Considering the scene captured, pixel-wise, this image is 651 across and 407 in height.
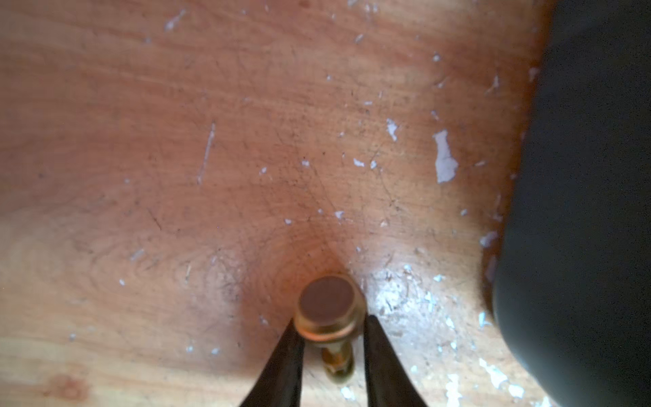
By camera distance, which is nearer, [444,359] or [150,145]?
[150,145]

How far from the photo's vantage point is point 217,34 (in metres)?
0.08

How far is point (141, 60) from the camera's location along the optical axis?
79 millimetres

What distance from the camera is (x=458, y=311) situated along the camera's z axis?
10.3cm

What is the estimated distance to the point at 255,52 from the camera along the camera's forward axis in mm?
82

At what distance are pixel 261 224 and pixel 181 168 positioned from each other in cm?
3.5

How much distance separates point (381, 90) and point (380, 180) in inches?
1.28

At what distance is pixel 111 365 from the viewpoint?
0.298 feet

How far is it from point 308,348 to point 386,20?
127 mm

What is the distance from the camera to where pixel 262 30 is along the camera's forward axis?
81mm

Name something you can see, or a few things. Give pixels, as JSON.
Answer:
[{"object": "small gold pawn", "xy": [329, 303]}]

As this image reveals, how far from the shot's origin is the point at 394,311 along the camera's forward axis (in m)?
0.10

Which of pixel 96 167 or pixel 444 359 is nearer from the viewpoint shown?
pixel 96 167

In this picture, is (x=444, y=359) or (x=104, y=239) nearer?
(x=104, y=239)

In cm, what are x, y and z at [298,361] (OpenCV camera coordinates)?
(-1.1, 5.6, 8.3)

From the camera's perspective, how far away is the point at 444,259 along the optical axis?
0.10 m

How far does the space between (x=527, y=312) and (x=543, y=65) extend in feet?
0.28

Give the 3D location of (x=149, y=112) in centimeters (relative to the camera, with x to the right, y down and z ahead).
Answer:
(-6.4, -2.8, 8.1)
